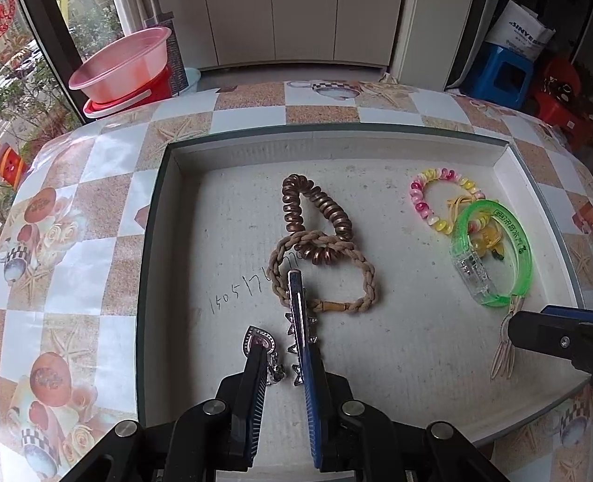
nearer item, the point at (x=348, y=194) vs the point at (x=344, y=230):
point at (x=344, y=230)
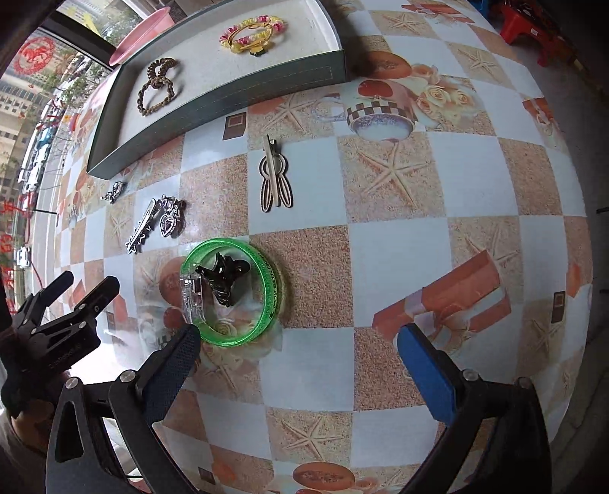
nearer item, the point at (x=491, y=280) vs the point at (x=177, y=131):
point at (x=491, y=280)
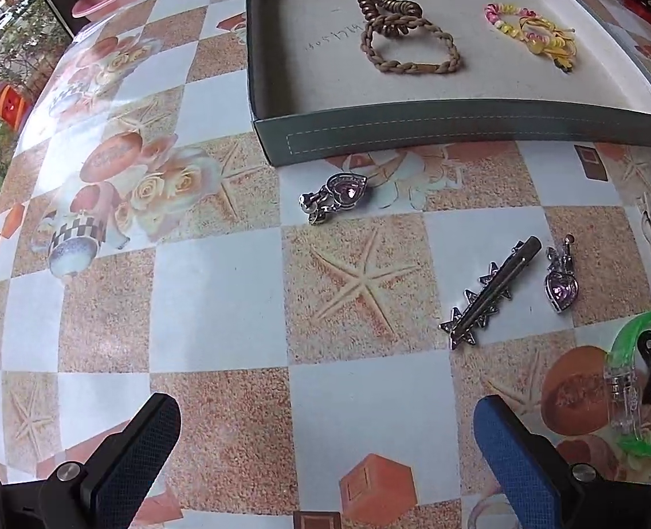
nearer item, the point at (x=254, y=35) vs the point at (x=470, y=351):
point at (x=470, y=351)
